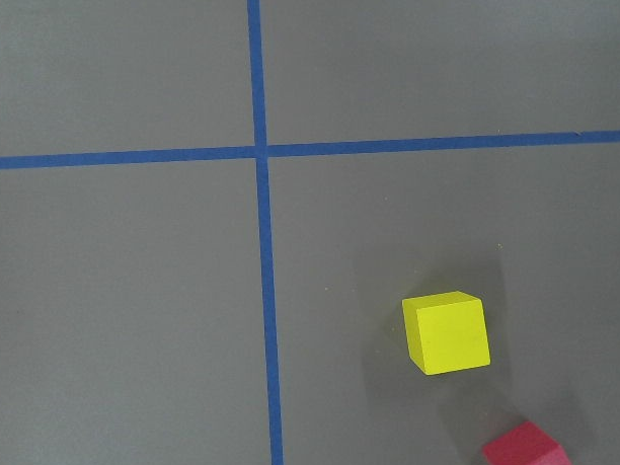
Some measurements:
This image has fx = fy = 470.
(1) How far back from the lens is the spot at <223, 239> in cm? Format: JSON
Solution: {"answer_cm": 39.2}
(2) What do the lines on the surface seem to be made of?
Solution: They look like strips of tape or painted lines.
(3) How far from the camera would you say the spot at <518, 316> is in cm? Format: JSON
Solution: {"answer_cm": 39.8}
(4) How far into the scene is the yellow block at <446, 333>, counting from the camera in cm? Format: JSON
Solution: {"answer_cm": 34.5}
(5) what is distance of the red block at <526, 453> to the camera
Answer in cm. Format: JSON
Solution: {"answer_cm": 35.9}
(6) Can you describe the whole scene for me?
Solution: A plain grey surface is marked with two blue lines that cross each other. A yellow block sits on the lower right part of the surface, and a red block is partly cut off by the bottom edge of the photo.
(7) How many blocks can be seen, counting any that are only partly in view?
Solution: Two blocks.
